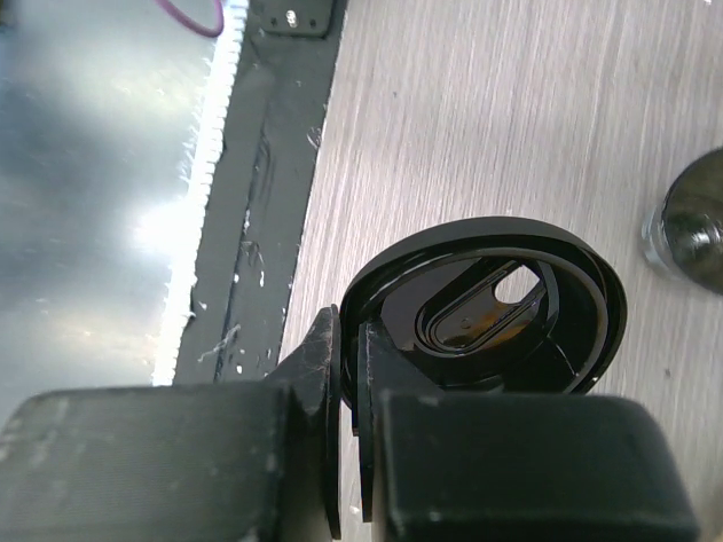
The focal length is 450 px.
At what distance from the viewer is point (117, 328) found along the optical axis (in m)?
0.464

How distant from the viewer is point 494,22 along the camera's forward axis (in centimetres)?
37.3

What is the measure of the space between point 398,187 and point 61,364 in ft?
1.336

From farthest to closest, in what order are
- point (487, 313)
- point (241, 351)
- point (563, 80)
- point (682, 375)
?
point (241, 351), point (563, 80), point (682, 375), point (487, 313)

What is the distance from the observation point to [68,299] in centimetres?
48.2

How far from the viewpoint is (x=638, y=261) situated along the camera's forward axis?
33.8 centimetres

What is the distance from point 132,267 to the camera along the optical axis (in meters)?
0.461

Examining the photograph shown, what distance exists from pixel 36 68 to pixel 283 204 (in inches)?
14.02

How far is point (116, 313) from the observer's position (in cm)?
46.5

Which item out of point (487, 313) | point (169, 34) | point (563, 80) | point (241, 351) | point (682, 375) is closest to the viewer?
point (487, 313)

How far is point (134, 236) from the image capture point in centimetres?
46.2

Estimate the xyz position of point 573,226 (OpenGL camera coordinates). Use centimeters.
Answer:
(16.7, 3.5, -35.1)

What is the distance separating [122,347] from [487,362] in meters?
0.422

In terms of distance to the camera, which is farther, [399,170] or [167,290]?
[167,290]

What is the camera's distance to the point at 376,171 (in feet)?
1.300

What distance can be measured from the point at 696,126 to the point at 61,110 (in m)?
0.612

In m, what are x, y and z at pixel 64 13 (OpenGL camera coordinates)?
(-0.334, 0.290, -0.500)

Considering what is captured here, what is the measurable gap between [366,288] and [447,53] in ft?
1.061

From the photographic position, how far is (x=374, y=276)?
0.132m

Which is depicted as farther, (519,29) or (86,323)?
(86,323)

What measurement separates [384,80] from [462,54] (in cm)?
7.0

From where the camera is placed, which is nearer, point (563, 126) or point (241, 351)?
point (563, 126)

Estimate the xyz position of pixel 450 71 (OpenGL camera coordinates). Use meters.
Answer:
(0.077, 0.171, -0.382)
